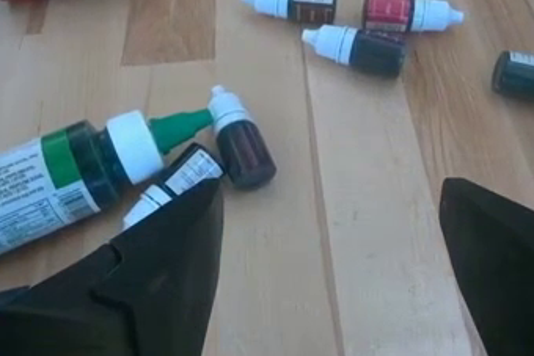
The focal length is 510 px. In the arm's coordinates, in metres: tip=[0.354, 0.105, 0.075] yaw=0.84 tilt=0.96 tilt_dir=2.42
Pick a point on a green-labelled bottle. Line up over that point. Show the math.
Green-labelled bottle: at (16, 196)
Spot straight below the gripper: (315, 304)
Error right in the picture ≈ -0.105 m
Error up in the picture ≈ 0.028 m
Picture right, in the arm's axes = (cos(yaw), sin(yaw)) = (cos(0.84), sin(0.84)) = (0.667, 0.745)
Picture up, in the arm's axes = (-sin(yaw), cos(yaw)) = (-0.745, 0.667)
Move = error right × picture right + error up × picture up = -0.105 × (0.667, 0.745) + 0.028 × (-0.745, 0.667) = (-0.091, -0.060) m
Target = tip + move = (0.354, 0.105) + (-0.091, -0.060) = (0.263, 0.045) m
Distance to move = √((-0.091)² + (-0.060)²) = 0.109 m
Lined up before moving (within 0.02 m)? 0.109 ≥ 0.02, so no
